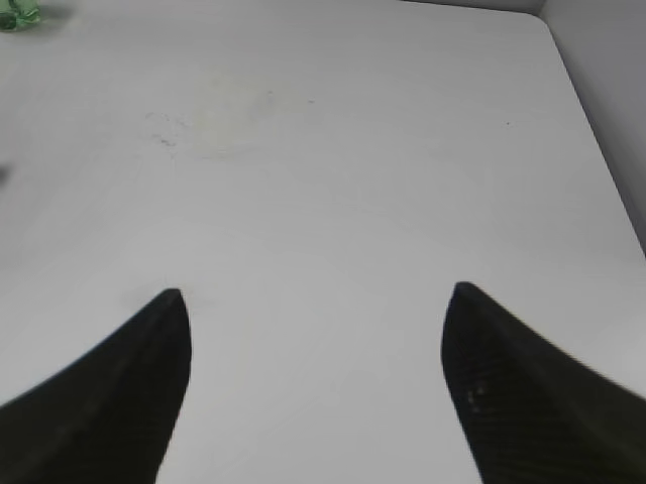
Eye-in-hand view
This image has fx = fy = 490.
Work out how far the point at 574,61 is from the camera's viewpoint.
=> 22.4 inches
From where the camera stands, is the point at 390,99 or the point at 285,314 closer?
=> the point at 285,314
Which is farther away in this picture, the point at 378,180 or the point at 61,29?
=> the point at 61,29
